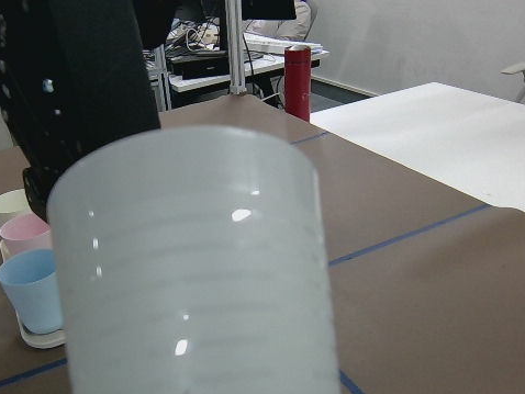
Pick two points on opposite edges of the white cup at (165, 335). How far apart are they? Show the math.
Physical size: about 7.1 cm
Edge pixels: (67, 348), (331, 315)
Size in the image = sqrt((331 - 67)^2 + (348 - 315)^2) = 266 px
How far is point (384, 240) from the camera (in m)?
0.714
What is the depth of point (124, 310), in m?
0.122
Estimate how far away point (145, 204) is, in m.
0.122
